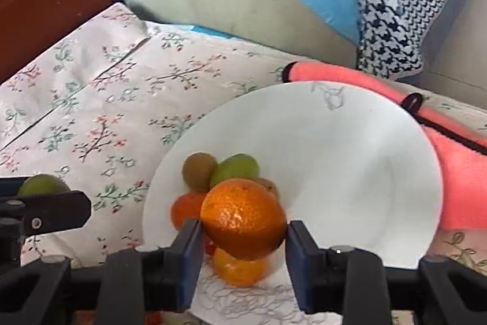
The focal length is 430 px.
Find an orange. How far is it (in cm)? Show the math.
Position in the image: (240, 273)
Edges: (212, 264), (264, 274)
Apparent size = √((264 − 212)² + (274 − 264)²) = 53 px
Real size ≈ 3.2 cm
Distance from the camera = focal length × real size ÷ apparent size = 430 × 3.2 ÷ 53 = 26.0 cm
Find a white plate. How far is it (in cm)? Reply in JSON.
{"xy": [352, 166], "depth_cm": 29.8}
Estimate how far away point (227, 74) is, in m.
0.44
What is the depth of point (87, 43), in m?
0.48
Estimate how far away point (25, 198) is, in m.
0.16
